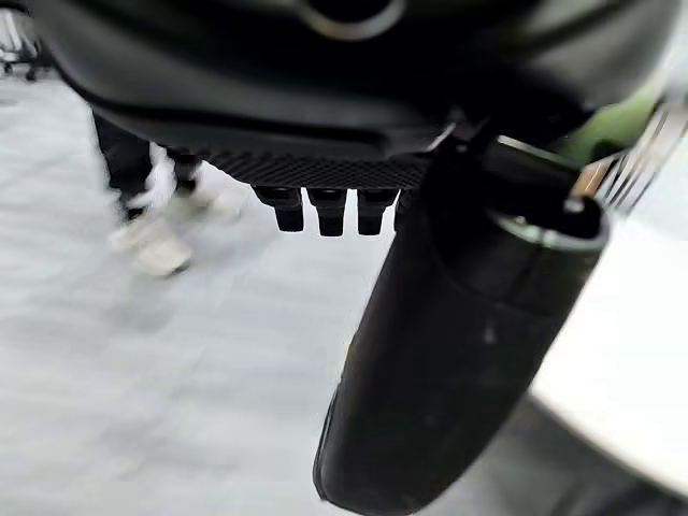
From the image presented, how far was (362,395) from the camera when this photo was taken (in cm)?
6.6

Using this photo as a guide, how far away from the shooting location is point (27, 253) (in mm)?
955

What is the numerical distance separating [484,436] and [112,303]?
106.6cm

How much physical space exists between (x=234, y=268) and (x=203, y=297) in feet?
0.56

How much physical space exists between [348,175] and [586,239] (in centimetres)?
5.2

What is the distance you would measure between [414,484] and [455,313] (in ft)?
0.15

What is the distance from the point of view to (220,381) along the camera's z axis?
0.75 metres

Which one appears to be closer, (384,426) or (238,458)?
(384,426)

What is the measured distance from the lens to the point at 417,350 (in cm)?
5.5

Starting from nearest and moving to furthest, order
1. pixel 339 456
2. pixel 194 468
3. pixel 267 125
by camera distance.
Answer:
pixel 267 125 → pixel 339 456 → pixel 194 468

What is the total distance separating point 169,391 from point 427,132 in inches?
32.68

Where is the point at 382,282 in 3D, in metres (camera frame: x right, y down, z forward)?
(0.004, 0.002, 0.062)

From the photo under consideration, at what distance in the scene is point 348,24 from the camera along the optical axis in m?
0.04

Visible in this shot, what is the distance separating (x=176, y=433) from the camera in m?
0.64

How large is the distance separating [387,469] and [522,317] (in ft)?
0.15

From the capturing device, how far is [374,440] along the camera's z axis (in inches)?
2.71

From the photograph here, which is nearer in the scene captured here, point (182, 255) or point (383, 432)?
point (383, 432)

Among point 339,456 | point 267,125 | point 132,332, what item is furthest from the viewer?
point 132,332

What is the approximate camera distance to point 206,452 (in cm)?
62.3

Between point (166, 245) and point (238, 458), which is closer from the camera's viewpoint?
point (238, 458)

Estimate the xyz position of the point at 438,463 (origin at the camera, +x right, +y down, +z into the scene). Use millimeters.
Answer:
(15, 39, 67)

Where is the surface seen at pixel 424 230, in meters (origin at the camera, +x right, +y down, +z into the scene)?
(0.010, -0.007, 0.051)

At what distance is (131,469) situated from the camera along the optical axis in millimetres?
574
